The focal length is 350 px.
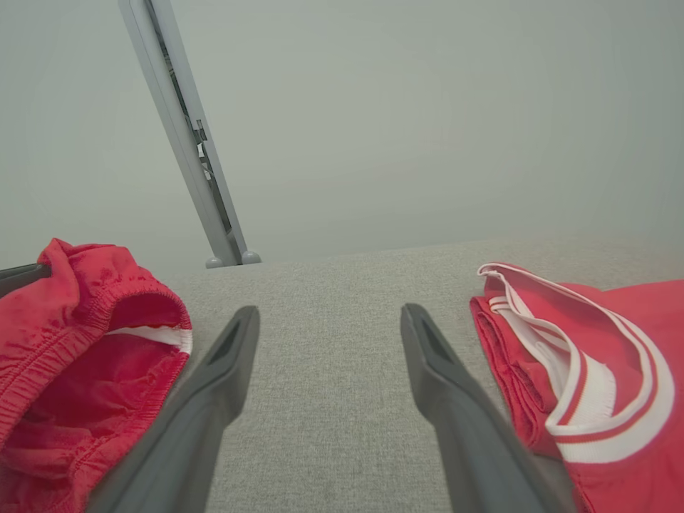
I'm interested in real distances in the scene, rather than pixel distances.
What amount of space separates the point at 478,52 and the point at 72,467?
645 mm

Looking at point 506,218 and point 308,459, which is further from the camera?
point 506,218

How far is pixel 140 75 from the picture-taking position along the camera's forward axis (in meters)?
0.554

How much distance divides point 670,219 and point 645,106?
0.738 ft

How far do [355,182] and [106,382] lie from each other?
507 mm

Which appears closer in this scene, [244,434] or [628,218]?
[244,434]

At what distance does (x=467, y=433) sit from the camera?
0.221 ft

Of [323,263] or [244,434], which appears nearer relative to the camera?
[244,434]

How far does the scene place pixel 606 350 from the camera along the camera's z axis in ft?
0.661

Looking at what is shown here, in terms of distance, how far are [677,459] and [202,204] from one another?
0.697 meters

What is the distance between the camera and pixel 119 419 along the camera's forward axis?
0.214m

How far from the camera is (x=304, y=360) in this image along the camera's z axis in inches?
9.96

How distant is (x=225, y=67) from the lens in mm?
555

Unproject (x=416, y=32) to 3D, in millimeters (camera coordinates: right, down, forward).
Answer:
(109, -328, 520)

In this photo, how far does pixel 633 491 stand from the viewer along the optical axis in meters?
0.138

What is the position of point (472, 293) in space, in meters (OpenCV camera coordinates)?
(0.109, 0.031, 0.305)

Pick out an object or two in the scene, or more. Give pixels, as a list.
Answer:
- garment (61,371)

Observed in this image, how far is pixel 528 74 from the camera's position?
54.0 centimetres
